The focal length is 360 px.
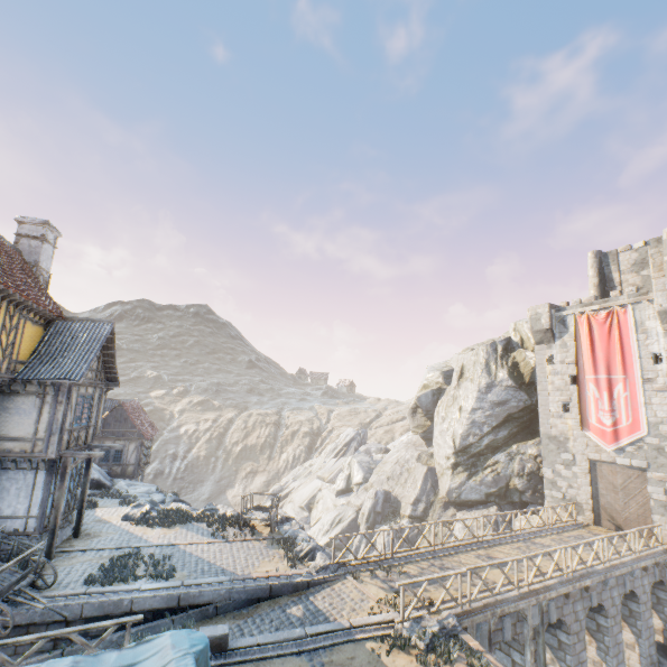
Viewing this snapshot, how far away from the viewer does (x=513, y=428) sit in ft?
96.8

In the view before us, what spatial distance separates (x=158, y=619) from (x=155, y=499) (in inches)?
457

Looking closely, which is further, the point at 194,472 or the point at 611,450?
the point at 194,472

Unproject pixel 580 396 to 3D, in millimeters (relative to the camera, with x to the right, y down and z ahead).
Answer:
(16467, 4234, 24389)

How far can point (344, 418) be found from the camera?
244 ft

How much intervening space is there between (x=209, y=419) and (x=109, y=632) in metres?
64.5

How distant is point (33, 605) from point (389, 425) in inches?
2354

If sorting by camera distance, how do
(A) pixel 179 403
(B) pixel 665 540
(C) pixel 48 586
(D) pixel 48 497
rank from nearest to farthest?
1. (C) pixel 48 586
2. (D) pixel 48 497
3. (B) pixel 665 540
4. (A) pixel 179 403

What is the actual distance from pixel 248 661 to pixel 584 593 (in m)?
14.7

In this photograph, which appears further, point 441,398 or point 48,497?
point 441,398

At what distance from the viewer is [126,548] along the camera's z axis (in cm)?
1542

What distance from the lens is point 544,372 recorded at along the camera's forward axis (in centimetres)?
2672

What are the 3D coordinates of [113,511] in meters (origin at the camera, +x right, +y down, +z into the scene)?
(-12.51, 10.17, 20.11)

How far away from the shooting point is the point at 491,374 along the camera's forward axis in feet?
103

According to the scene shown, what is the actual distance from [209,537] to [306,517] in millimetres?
26798

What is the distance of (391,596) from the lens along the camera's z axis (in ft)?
39.8

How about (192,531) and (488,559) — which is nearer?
(488,559)

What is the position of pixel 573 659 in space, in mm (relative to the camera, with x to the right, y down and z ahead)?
(9642, 13151, 14675)

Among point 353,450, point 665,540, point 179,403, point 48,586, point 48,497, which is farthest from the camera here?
point 179,403

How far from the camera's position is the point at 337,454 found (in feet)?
164

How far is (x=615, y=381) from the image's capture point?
22.8m

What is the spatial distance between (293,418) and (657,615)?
193 ft

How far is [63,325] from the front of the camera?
1637 centimetres
